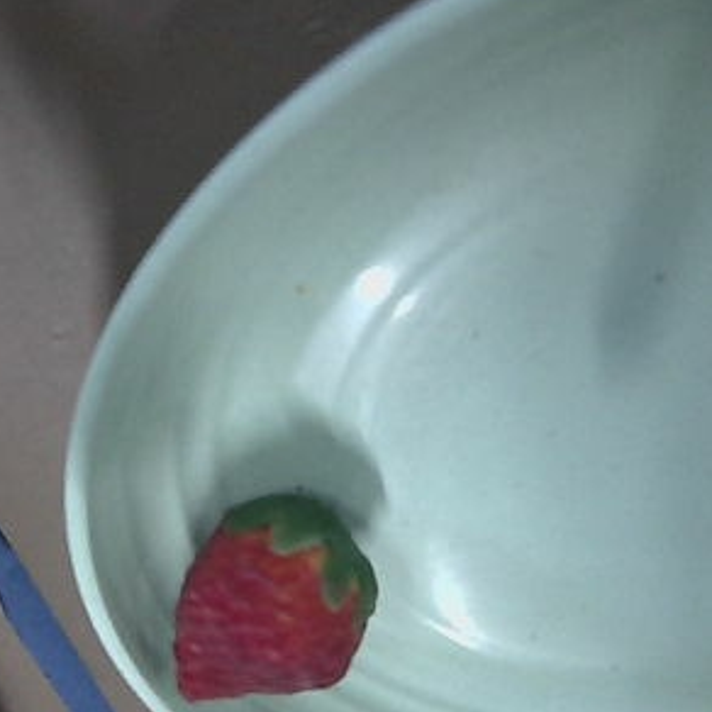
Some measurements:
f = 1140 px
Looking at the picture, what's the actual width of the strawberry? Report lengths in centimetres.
3.2
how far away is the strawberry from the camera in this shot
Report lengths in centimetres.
18.3
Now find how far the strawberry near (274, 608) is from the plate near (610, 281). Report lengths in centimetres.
7.2
